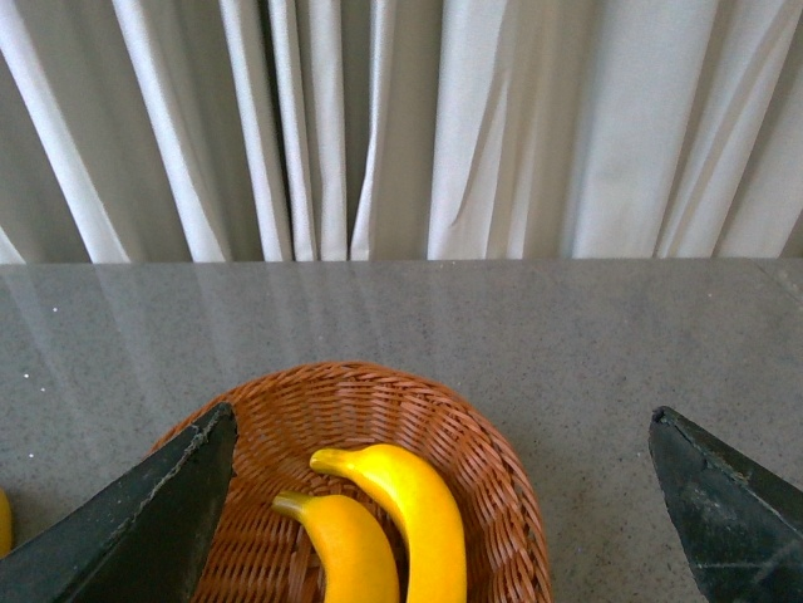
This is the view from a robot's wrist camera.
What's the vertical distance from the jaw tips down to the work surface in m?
Approximately 0.236m

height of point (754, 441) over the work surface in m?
Approximately 0.000m

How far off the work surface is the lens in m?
Approximately 0.310m

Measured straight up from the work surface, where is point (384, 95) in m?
Approximately 0.207m

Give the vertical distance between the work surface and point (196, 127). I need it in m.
Approximately 0.171m

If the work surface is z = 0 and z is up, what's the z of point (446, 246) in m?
Approximately 0.025m

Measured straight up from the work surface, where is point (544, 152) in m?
Approximately 0.139m

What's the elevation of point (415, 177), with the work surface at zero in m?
Approximately 0.108m

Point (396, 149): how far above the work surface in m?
Approximately 0.144m

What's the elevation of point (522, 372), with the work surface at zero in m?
Approximately 0.000m

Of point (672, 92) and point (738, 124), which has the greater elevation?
Point (672, 92)

